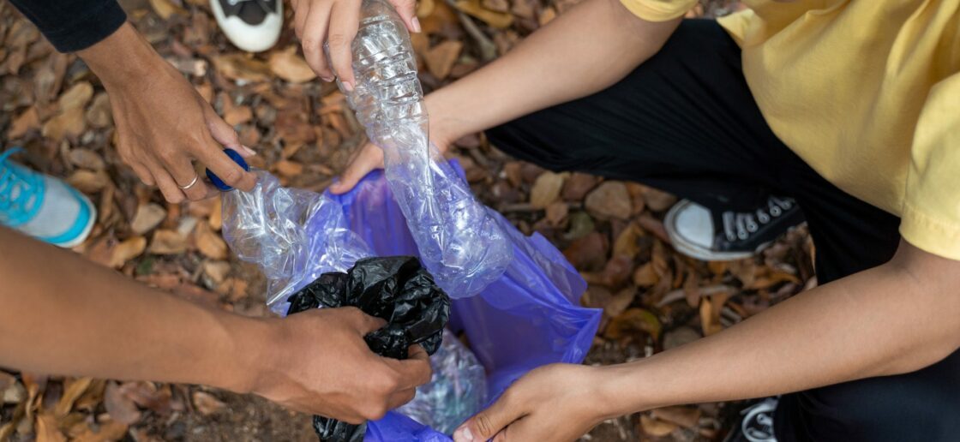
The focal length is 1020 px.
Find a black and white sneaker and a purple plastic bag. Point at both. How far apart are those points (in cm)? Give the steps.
Black and white sneaker: at (729, 228), depth ≈ 142.9 cm
Purple plastic bag: at (494, 313), depth ≈ 123.2 cm
Offset across the image ≈ 34.8 cm
Depth offset = 142.9 − 123.2 = 19.7 cm
Distance = √(offset across the image² + depth offset²) = √(34.8² + 19.7²) = 40.0 cm
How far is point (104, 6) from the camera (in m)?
1.04
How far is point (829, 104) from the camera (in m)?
1.05
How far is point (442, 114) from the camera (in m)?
1.19
